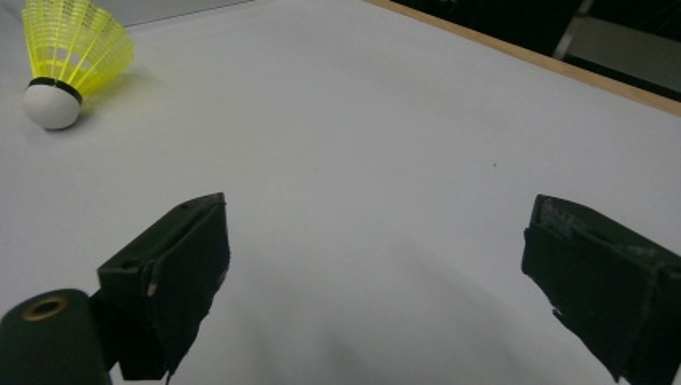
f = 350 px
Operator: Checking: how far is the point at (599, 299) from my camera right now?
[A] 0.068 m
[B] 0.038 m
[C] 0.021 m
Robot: [A]
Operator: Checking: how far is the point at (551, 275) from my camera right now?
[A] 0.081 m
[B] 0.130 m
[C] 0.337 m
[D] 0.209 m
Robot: [A]
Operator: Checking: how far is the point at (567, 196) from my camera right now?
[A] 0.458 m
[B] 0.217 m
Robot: [B]
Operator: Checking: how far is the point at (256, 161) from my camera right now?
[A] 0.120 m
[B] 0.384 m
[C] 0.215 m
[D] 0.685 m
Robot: [C]
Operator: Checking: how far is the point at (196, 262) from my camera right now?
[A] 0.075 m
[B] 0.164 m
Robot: [A]
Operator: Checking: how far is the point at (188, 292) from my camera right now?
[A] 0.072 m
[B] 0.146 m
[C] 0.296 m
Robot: [A]
